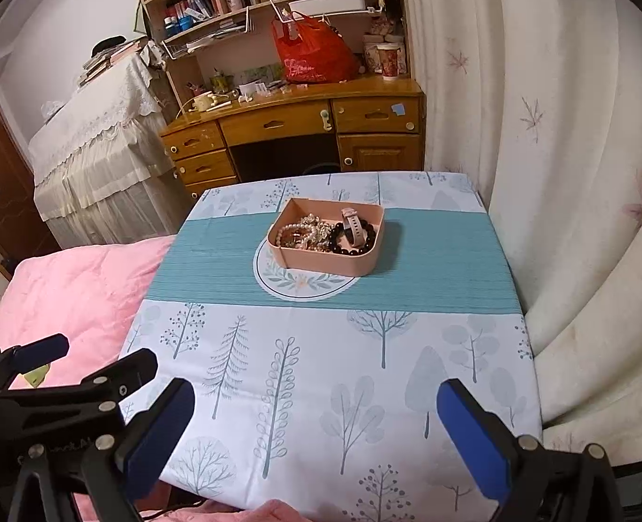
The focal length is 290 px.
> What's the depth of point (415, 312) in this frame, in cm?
38.0
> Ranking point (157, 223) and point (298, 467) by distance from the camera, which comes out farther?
point (157, 223)
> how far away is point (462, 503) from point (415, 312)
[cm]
26.1
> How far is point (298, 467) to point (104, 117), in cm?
175.5
